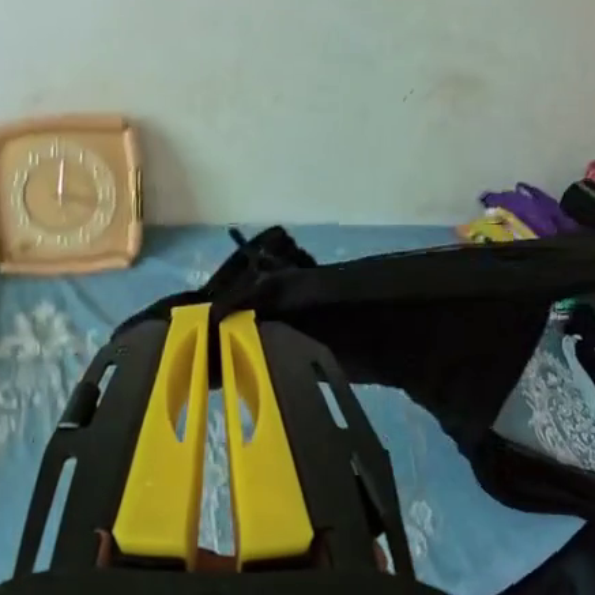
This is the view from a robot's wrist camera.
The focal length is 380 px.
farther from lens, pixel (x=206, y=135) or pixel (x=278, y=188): Pixel (x=278, y=188).
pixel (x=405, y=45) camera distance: 1.085 meters.
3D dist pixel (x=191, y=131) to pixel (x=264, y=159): 0.257 meters.
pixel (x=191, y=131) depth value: 1.057 meters.
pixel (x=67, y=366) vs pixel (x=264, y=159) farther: Pixel (x=264, y=159).
